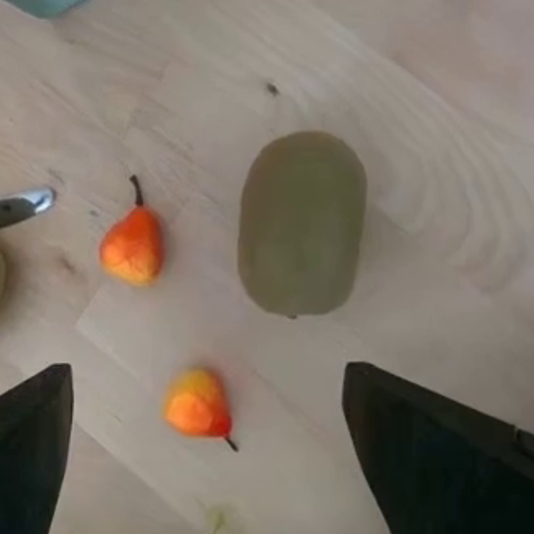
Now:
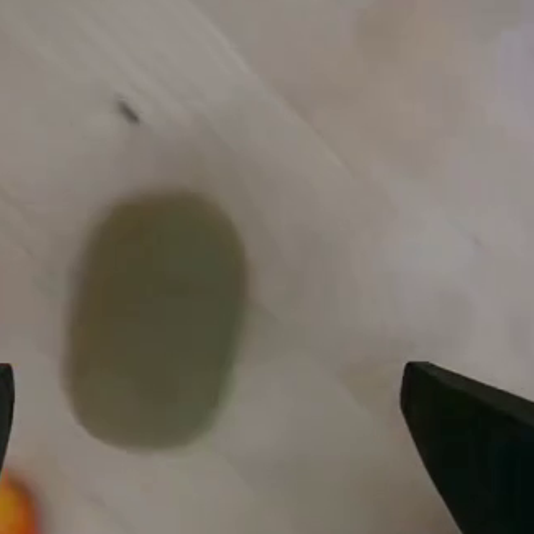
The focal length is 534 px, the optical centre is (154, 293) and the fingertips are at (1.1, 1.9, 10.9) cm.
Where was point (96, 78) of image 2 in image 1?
[248, 70]
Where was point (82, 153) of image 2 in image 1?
[242, 122]
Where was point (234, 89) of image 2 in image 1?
[351, 59]
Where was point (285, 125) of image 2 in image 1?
[393, 77]
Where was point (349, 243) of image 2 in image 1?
[456, 161]
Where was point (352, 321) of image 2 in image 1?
[465, 224]
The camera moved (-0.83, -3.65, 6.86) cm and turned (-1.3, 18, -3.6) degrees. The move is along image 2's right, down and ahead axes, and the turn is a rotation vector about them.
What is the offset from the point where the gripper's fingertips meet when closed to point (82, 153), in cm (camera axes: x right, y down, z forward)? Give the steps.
Match in image 1: (242, 122)
Lens distortion: small
Corrected for the turn = (242, 122) rotated by (1.3, -18, 3.6) degrees = (84, 110)
Parallax in y = 110 - 153 = -43 px
Pixels from centre = 110 - 293 = -183 px
Depth = (focal length * move down - pixels from centre * move ahead) / parallax = (534 * (-3.65) - (-183) * 6.86) / (-43) = (-1949.1 - (-1255.38)) / (-43) = -693.72 / (-43) = 16.1 cm
Right of the camera = (x - centre x) * depth / focal length = (82 - 154) * 16.1 / 534 = -2.2 cm
Down from the camera = (y - centre y) * depth / focal length = (153 - 293) * 16.1 / 534 = -4.2 cm
From the fingertips = (right, down, depth) - fingertips = (-2.2, -4.2, 16.1) - (1.1, 1.9, 10.9) = (-3.3, -6.1, 5.2) cm
Between the fingers? no
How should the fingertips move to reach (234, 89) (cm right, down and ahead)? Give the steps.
Match in image 1: (351, 59)
Lens distortion: small
Corrected for the turn = (351, 59) rotated by (1.3, -18, 3.6) degrees = (190, 67)
Parallax in x = 190 - 234 = -44 px
Pixels from centre = 190 - 154 = 36 px
Depth = (focal length * move right - pixels from centre * move ahead) / parallax = (534 * (-0.83) - 36 * 6.86) / (-44) = (-443.22 - 246.96) / (-44) = -690.18 / (-44) = 15.7 cm
Right of the camera = (x - centre x) * depth / focal length = (234 - 154) * 15.7 / 534 = 2.4 cm
Down from the camera = (y - centre y) * depth / focal length = (89 - 293) * 15.7 / 534 = -6.0 cm
From the fingertips = (right, down, depth) - fingertips = (2.4, -6.0, 15.7) - (1.1, 1.9, 10.9) = (1.3, -7.9, 4.8) cm
Between the fingers? no
